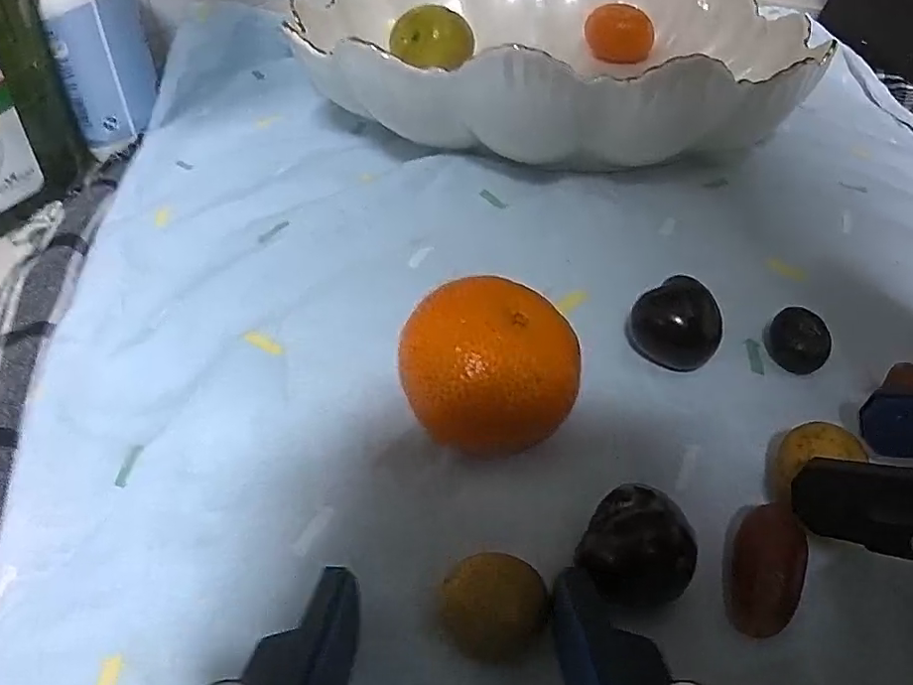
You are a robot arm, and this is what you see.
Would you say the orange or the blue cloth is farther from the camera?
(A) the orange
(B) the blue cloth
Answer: B
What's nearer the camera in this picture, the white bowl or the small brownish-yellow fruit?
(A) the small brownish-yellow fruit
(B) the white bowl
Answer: A
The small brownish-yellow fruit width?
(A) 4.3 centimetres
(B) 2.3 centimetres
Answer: B
